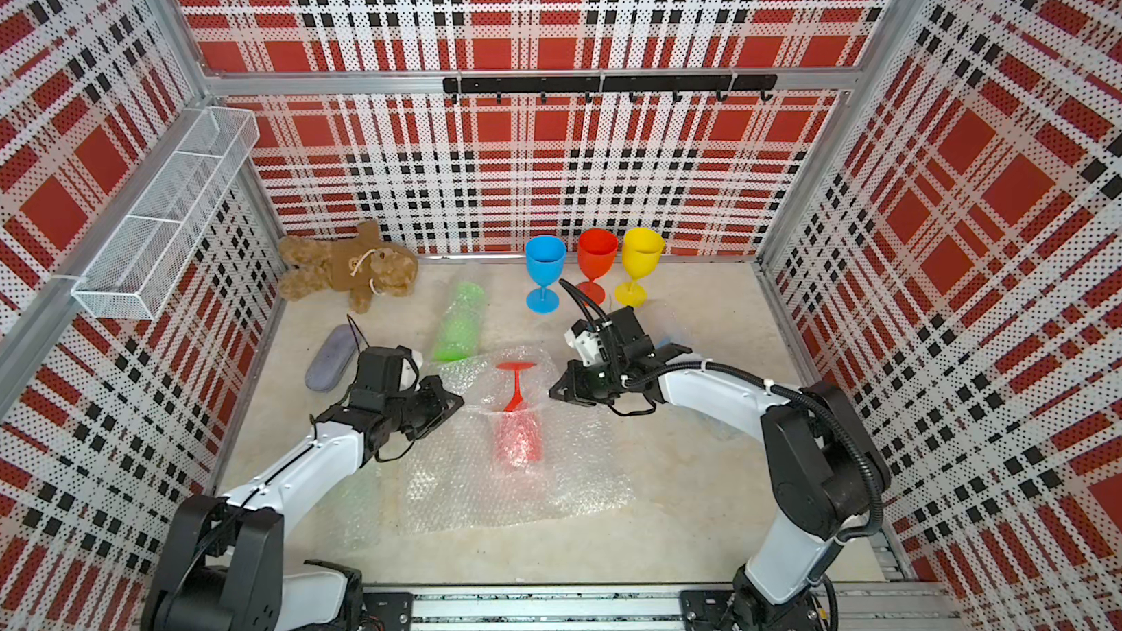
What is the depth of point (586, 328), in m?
0.871
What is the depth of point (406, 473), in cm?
85.2
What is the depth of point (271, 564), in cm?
43.3
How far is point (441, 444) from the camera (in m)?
0.886
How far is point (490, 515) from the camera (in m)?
0.828
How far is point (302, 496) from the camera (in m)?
0.508
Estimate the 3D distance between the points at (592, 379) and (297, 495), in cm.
47.2
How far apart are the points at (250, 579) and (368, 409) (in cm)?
29.4
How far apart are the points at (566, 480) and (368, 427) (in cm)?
39.0
